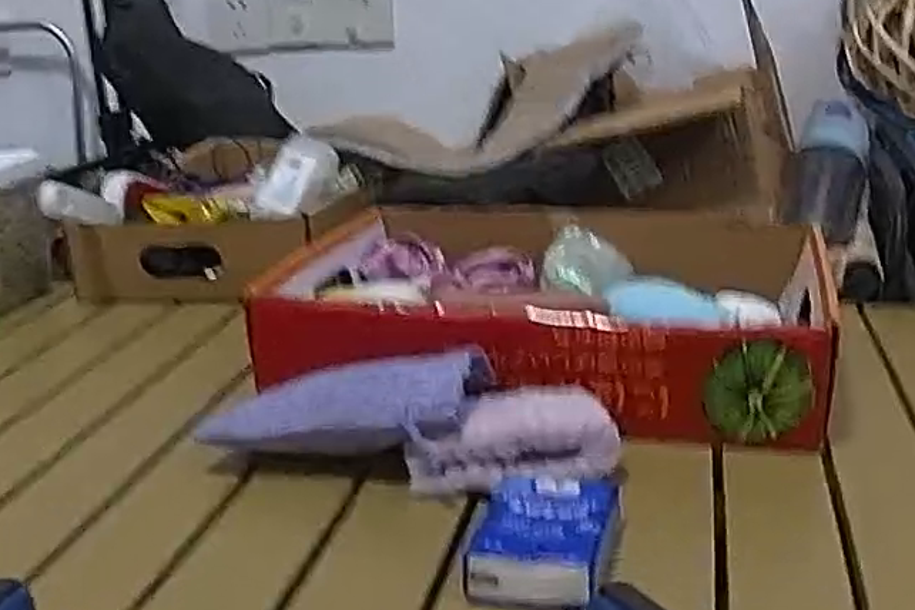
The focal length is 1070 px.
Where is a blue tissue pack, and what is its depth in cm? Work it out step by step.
Location: (540, 533)
Edge pixels: (468, 538), (615, 546)
Size in the image = √((615 - 468)² + (546 - 538)²) = 147 px
Physical size ≈ 6.0 cm
Distance = focal length × physical size / size in the image = 1070 × 6.0 / 147 = 43.7 cm
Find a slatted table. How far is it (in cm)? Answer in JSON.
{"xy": [84, 533], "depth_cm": 49.1}
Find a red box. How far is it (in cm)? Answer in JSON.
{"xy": [540, 369], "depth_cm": 53.8}
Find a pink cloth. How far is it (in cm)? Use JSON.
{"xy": [519, 441], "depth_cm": 48.2}
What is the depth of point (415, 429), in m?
0.49
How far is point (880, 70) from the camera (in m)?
1.00
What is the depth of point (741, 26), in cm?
116.6
